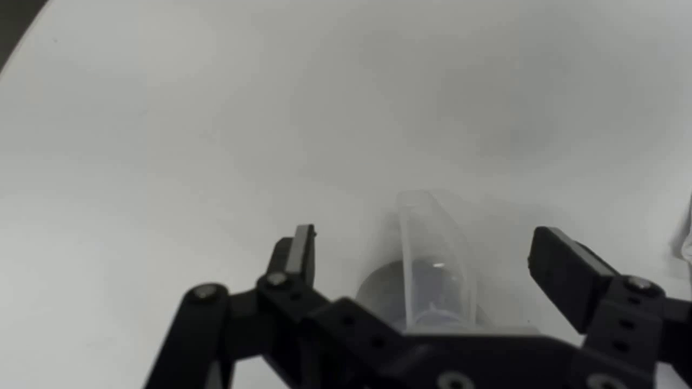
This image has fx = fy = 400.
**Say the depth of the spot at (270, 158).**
around 22.2 cm

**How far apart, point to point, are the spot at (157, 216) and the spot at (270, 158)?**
around 7.6 cm

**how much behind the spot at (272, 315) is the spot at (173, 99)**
around 10.3 cm

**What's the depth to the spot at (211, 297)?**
around 10.3 cm

